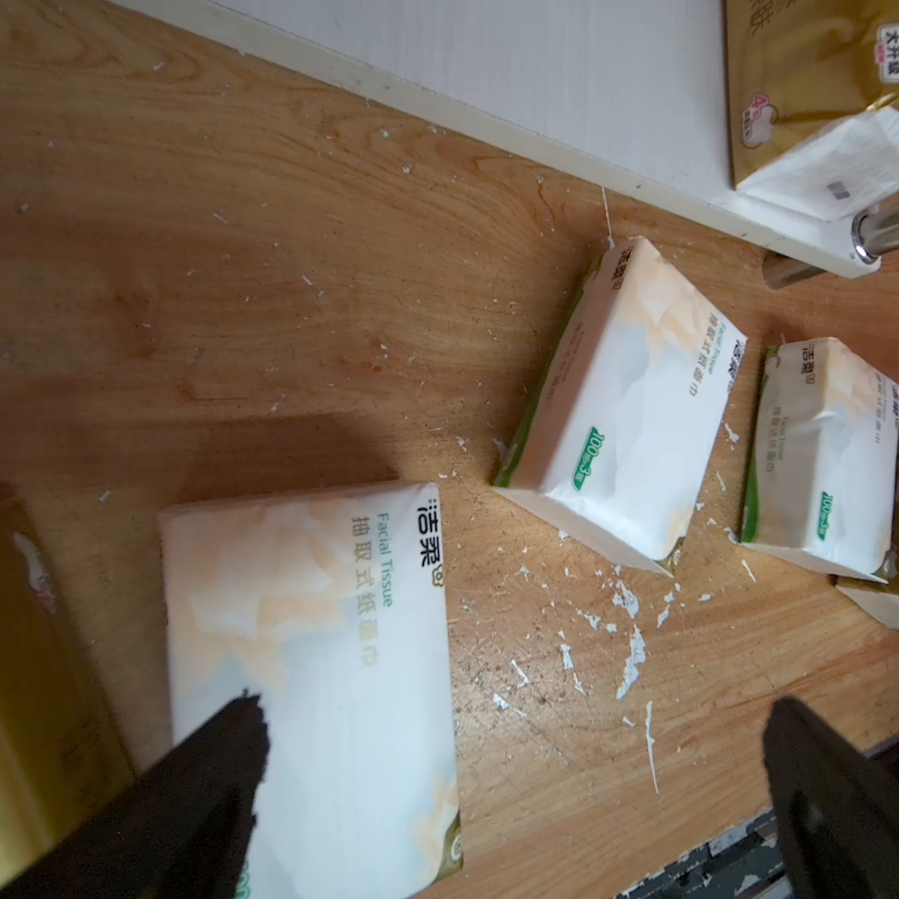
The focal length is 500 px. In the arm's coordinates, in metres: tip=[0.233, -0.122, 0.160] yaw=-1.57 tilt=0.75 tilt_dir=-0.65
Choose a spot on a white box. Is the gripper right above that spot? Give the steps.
White box: pixel (302, 578)
Spot straight below the gripper: (379, 619)
Error right in the image ~ -0.025 m
Error up in the image ~ 0.015 m
Image right, in the arm's axes = (cos(yaw), sin(yaw)) = (cos(-1.57), sin(-1.57)) = (0.001, -1.000)
Image up, in the arm's axes = (-sin(yaw), cos(yaw)) = (1.000, 0.001)
Move = error right * image right + error up * image up = -0.025 * (0.001, -1.000) + 0.015 * (1.000, 0.001) = (0.015, 0.025) m
Target = tip + move = (0.233, -0.122) + (0.015, 0.025) = (0.248, -0.097) m
Length of the move = sqrt(0.015**2 + 0.025**2) = 0.029 m
Lined up (within 0.02 m)? 0.029 >= 0.02, so no
